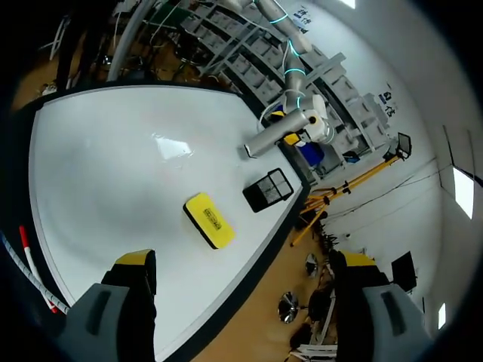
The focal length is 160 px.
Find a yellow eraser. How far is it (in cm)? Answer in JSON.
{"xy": [200, 209], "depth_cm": 28.9}
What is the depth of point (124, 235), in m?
0.19
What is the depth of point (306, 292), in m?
1.55
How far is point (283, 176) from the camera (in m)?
0.41
